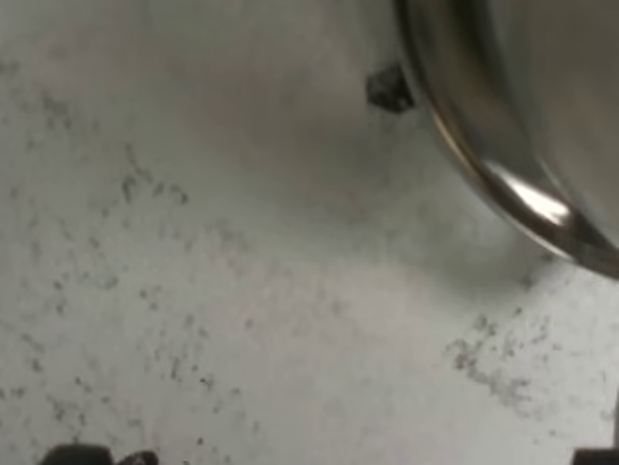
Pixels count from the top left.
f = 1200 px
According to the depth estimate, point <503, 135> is 15.6cm from the camera.
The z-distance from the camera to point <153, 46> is 15.3cm.
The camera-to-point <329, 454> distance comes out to 17.6cm.
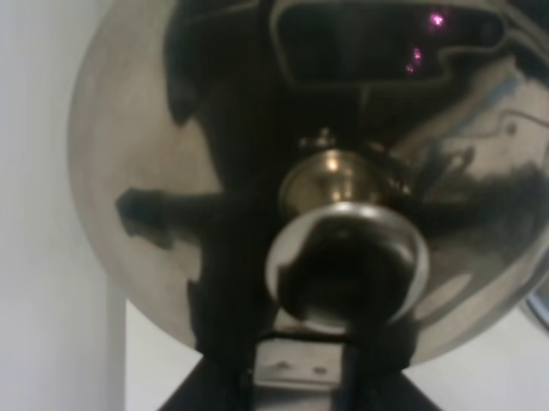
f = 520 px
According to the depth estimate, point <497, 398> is 22.8cm from the camera.
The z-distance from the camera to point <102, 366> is 35.4cm.
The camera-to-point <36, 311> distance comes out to 33.7cm.
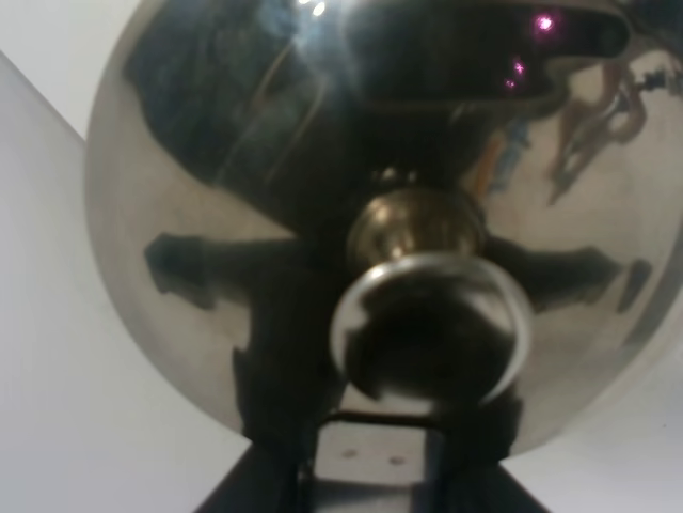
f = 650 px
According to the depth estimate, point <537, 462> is 27.0cm from the camera.
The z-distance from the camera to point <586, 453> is 25.1cm.
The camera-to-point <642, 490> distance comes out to 24.2cm.
